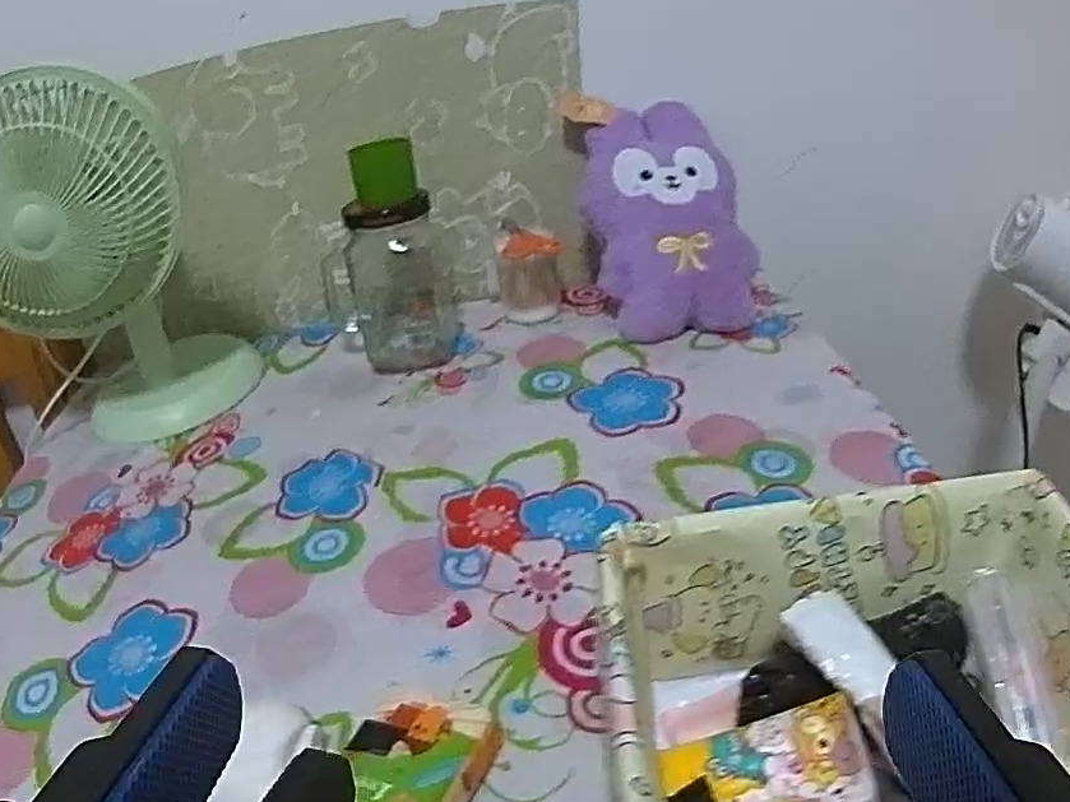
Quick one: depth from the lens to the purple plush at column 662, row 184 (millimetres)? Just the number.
634

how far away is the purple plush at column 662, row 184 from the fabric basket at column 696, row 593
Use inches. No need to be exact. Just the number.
17

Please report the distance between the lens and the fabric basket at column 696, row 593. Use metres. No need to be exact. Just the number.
0.31

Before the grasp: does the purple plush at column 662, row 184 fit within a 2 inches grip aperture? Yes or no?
No.

